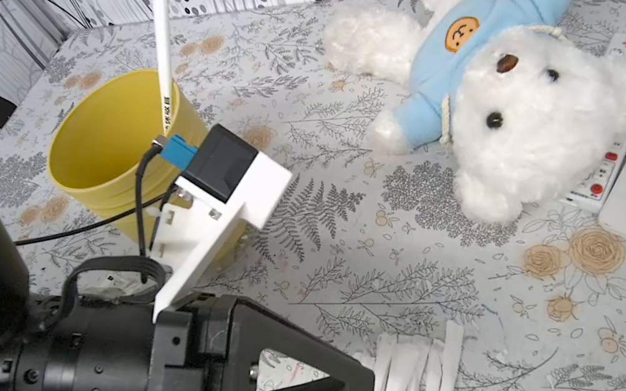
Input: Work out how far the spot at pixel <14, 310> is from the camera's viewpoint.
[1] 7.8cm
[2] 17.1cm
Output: 2
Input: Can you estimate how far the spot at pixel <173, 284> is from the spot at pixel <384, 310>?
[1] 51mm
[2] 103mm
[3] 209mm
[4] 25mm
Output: 3
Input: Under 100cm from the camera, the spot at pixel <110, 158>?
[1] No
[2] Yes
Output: 2
